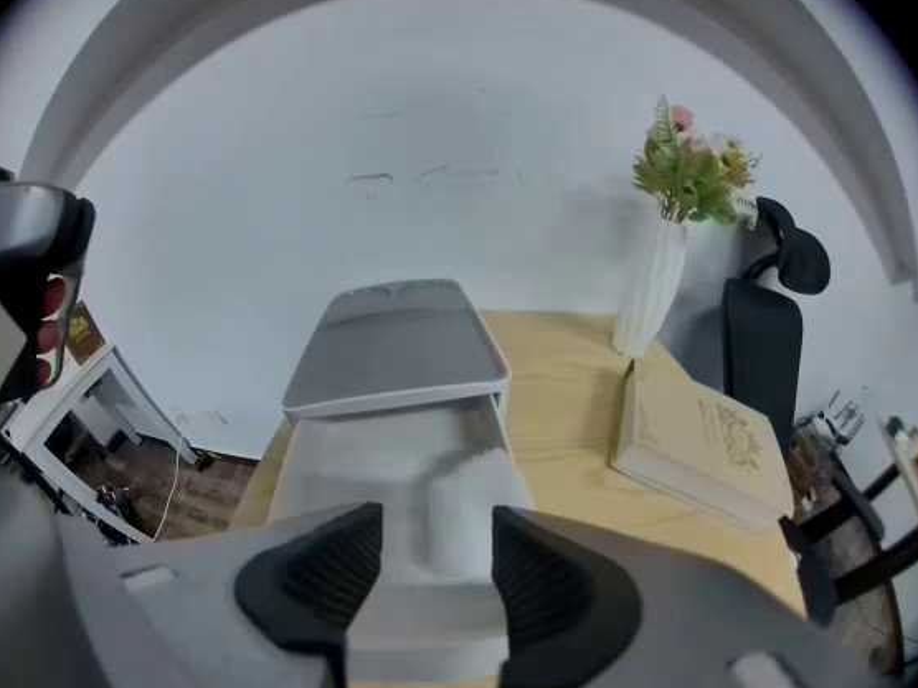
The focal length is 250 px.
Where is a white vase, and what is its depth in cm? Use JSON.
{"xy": [651, 282], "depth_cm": 27.6}
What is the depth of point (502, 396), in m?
0.214
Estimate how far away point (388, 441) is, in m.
0.254
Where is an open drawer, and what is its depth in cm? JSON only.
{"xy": [327, 459], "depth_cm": 24.0}
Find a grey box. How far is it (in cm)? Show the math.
Position in the image: (393, 348)
Opposite edges: (302, 357), (488, 334)
Size in the image = √((488 − 302)² + (357 − 334)²) = 187 px
True size ≈ 20.3 cm
Distance from the camera = focal length × true size / size in the image = 250 × 20.3 / 187 = 27.1 cm
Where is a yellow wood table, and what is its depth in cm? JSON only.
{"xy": [565, 393], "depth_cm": 30.7}
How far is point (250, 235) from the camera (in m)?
0.392
